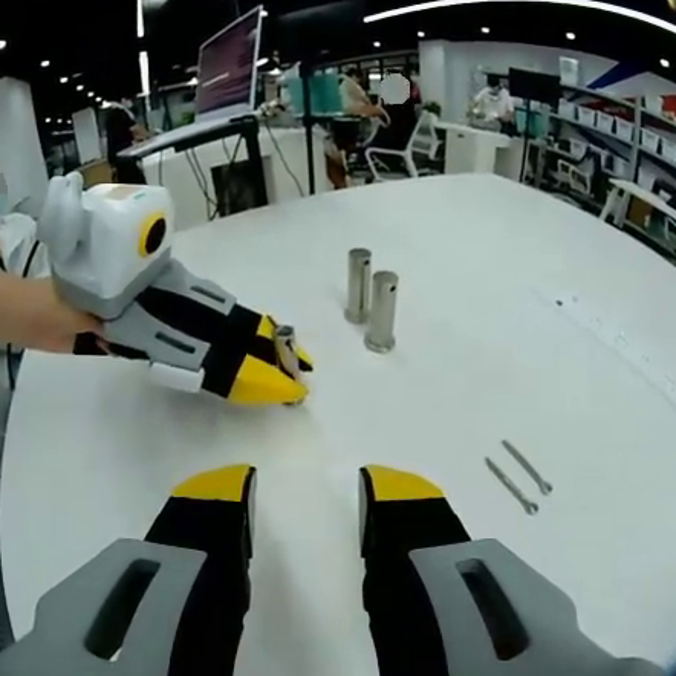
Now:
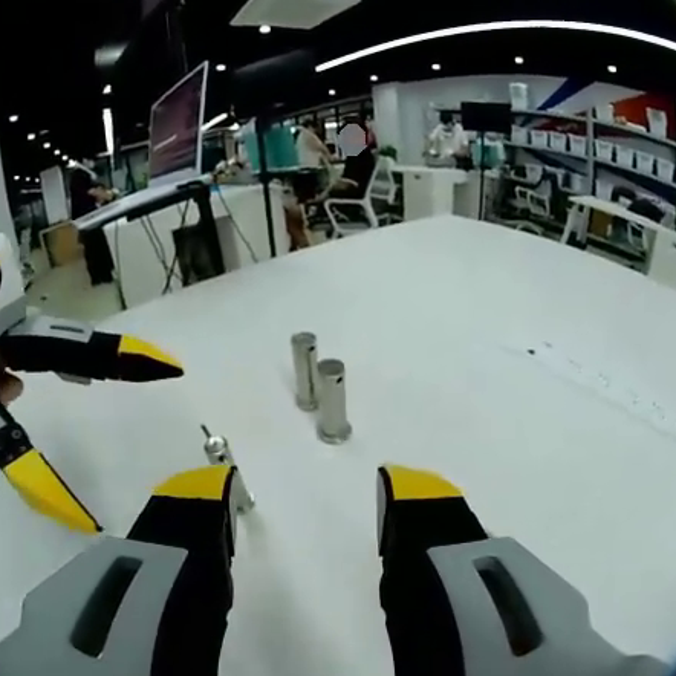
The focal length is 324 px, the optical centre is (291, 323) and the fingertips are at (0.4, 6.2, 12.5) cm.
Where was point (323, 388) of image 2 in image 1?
[375, 299]
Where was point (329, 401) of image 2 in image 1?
[380, 310]
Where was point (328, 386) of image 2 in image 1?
[380, 295]
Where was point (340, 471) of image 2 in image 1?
[384, 378]
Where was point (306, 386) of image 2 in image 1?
[357, 300]
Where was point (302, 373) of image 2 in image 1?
[354, 287]
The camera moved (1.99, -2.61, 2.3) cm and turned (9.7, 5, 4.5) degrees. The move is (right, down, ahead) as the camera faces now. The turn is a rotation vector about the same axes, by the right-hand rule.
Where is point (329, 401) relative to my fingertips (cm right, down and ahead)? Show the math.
In image 1: (380, 310)
Lens distortion: too large to triangulate
Depth by eye ~ 21.0 cm
Right of the camera = (x - centre x) * depth / focal length = (329 - 291) * 21.0 / 324 = 2.5 cm
Down from the camera = (y - centre y) * depth / focal length = (401 - 323) * 21.0 / 324 = 5.1 cm
From the fingertips = (right, down, depth) - fingertips = (2.5, 5.1, 21.0) - (0.4, 6.2, 12.5) = (2.1, -1.1, 8.5) cm
Between the fingers? no
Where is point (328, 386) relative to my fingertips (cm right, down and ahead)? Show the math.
In image 1: (380, 295)
Lens distortion: small
With the camera's turn undone = (380, 295) rotated by (-9.7, -5, -4.5) degrees = (350, 344)
Disparity in y = 344 - 386 = -42 px
Pixels from centre = 344 - 323 = 21 px
Depth = (focal length * move down - pixels from centre * move ahead) / disparity = (324 * (-2.61) - 21 * 2.3) / (-42) = (-845.64 - 48.3) / (-42) = -893.94 / (-42) = 21.3 cm
Right of the camera = (x - centre x) * depth / focal length = (328 - 291) * 21.3 / 324 = 2.4 cm
Down from the camera = (y - centre y) * depth / focal length = (386 - 323) * 21.3 / 324 = 4.1 cm
From the fingertips = (right, down, depth) - fingertips = (2.4, 4.1, 21.3) - (0.4, 6.2, 12.5) = (2.0, -2.1, 8.8) cm
Between the fingers? no
